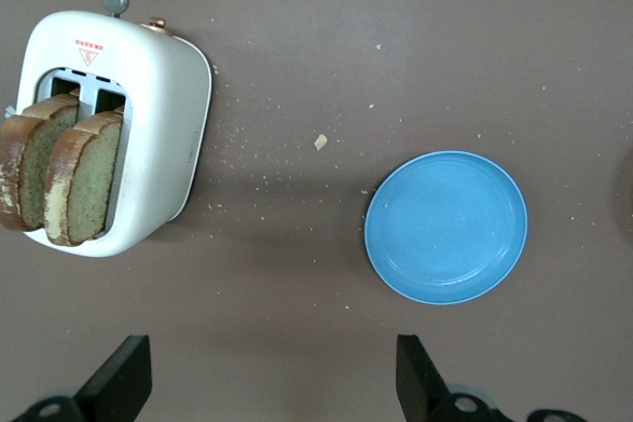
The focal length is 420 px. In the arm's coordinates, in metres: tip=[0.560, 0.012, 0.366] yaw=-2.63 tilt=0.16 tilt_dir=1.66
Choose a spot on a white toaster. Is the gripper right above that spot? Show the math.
White toaster: at (142, 68)
Spot straight below the gripper: (311, 167)
Offset right in the picture ≈ -0.136 m
Offset up in the picture ≈ 0.118 m
Picture right, in the arm's axes = (cos(yaw), sin(yaw)) = (cos(-2.63), sin(-2.63)) = (-0.872, -0.490)
Picture up, in the arm's axes = (-sin(yaw), cos(yaw)) = (0.490, -0.872)
Move = offset right × picture right + offset up × picture up = -0.136 × (-0.872, -0.490) + 0.118 × (0.490, -0.872) = (0.176, -0.036) m
Goal = tip + move = (0.560, 0.012) + (0.176, -0.036) = (0.736, -0.024) m
Length of the move = √(0.176² + (-0.036)²) = 0.180 m
Lined up (within 0.02 m)? 0.180 ≥ 0.02, so no
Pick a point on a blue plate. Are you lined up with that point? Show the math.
Blue plate: at (446, 218)
Spot straight below the gripper: (311, 167)
Offset right in the picture ≈ 0.170 m
Offset up in the picture ≈ -0.065 m
Picture right, in the arm's axes = (cos(yaw), sin(yaw)) = (cos(-2.63), sin(-2.63)) = (-0.872, -0.490)
Picture up, in the arm's axes = (-sin(yaw), cos(yaw)) = (0.490, -0.872)
Move = offset right × picture right + offset up × picture up = 0.170 × (-0.872, -0.490) + (-0.065) × (0.490, -0.872) = (-0.180, -0.027) m
Goal = tip + move = (0.560, 0.012) + (-0.180, -0.027) = (0.380, -0.015) m
Length of the move = √((-0.180)² + (-0.027)²) = 0.182 m
Lined up (within 0.02 m)? 0.182 ≥ 0.02, so no
